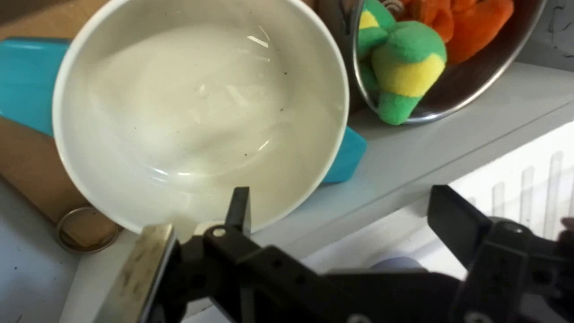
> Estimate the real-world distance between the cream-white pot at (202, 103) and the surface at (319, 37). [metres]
0.084 metres
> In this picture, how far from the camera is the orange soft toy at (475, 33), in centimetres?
18.8 centimetres
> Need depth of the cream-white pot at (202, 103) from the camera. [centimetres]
19.3 centimetres
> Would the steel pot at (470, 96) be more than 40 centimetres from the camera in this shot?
no
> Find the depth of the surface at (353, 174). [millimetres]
191 millimetres
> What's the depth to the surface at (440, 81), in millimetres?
210 millimetres
